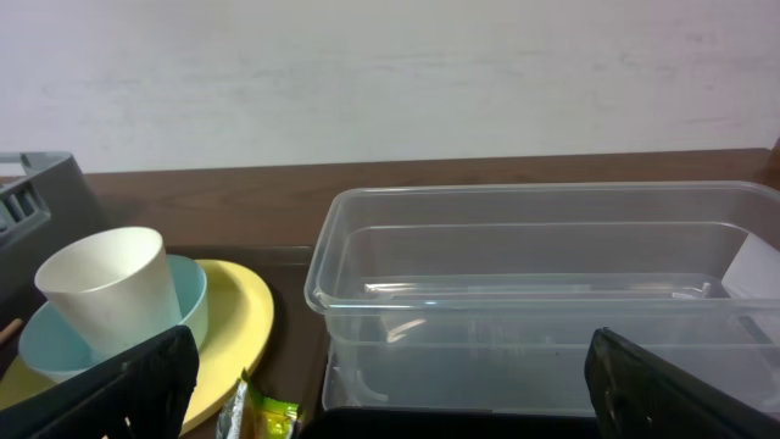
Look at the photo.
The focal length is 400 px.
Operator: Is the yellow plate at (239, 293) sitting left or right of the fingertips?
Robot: Hmm, left.
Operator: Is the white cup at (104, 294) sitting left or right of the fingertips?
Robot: Hmm, left.
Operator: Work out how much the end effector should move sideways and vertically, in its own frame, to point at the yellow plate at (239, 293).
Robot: Go 0.131 m left and 0.134 m down.
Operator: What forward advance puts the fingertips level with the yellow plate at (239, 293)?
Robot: The yellow plate at (239, 293) is 0.217 m ahead.
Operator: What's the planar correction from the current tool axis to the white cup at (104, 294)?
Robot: The gripper should go 0.175 m left and 0.072 m down.
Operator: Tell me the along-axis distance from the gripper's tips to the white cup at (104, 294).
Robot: It's 0.127 m.
